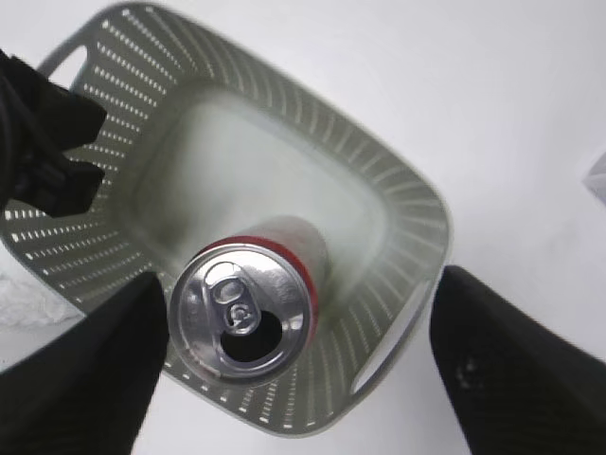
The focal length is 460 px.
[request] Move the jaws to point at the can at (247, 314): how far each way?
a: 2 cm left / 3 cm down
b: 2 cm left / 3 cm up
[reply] a
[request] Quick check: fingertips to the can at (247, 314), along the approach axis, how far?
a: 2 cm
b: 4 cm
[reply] b
